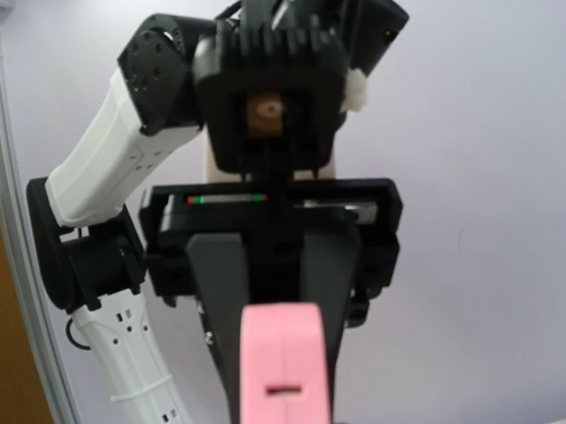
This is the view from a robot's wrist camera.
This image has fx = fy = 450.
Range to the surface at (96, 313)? Its depth is about 39.2 centimeters.
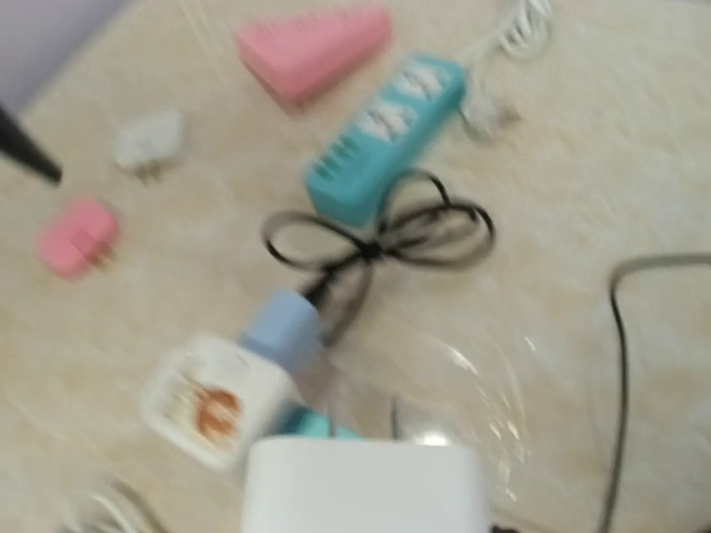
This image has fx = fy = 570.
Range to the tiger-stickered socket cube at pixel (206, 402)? Its depth is about 24.9 centimeters.
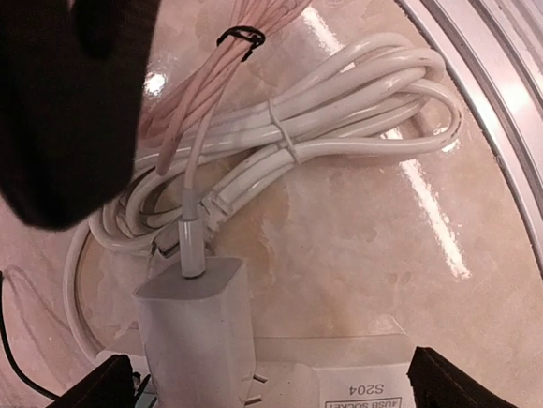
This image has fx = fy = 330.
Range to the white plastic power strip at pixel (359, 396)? Its depth is about 12.0 centimeters.
